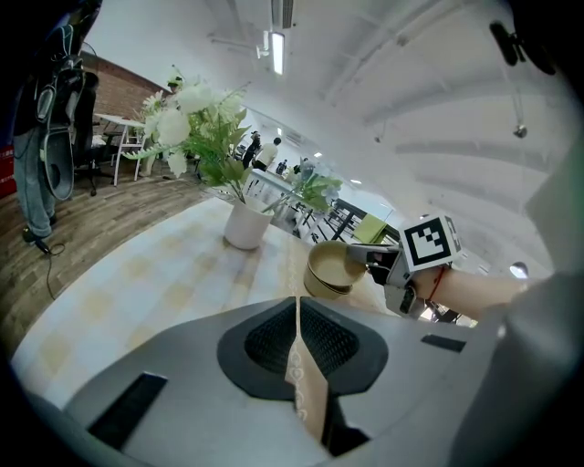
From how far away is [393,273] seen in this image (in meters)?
0.181

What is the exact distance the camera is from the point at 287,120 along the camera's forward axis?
2829 mm

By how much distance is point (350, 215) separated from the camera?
153.5cm

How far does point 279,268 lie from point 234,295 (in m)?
0.123

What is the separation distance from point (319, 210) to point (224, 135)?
256mm

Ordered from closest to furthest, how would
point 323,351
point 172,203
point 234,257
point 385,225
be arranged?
1. point 323,351
2. point 234,257
3. point 385,225
4. point 172,203

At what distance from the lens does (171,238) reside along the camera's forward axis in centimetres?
18.2

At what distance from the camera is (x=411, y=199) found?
3668mm

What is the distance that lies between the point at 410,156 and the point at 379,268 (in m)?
4.517

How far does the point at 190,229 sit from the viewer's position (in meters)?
0.226

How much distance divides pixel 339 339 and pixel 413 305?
0.604 ft

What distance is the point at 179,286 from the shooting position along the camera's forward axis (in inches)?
5.32

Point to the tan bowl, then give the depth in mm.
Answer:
[335,261], 283 mm

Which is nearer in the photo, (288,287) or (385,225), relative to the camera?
(288,287)

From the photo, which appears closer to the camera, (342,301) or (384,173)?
(342,301)

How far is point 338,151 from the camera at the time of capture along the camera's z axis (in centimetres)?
317.3

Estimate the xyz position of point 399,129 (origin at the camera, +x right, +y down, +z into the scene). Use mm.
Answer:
(2411, -2420, 2229)

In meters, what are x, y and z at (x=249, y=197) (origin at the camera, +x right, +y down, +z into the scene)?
(-0.099, -0.081, 0.289)
